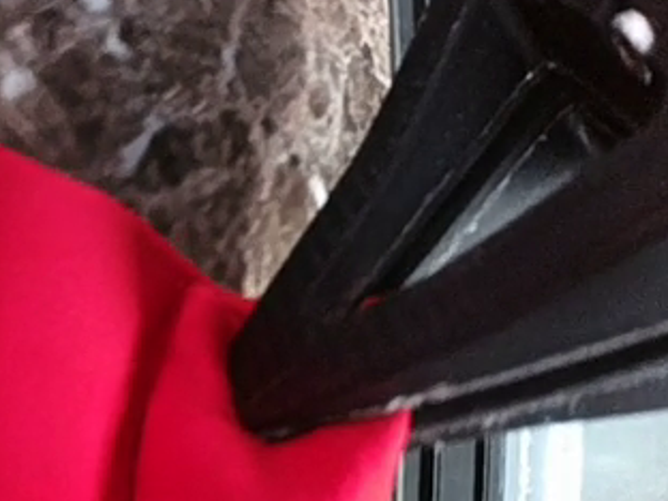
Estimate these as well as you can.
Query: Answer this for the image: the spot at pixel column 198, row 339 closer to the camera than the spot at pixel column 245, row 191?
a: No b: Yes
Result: b
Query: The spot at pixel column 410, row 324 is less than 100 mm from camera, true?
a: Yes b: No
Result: a
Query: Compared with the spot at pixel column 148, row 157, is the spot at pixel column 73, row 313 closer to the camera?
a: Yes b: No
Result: a
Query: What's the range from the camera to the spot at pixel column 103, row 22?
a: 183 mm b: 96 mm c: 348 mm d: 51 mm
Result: b
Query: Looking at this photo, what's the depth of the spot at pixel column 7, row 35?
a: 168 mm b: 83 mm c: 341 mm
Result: b
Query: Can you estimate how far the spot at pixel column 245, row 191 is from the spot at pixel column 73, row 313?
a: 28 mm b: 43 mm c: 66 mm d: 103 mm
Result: b
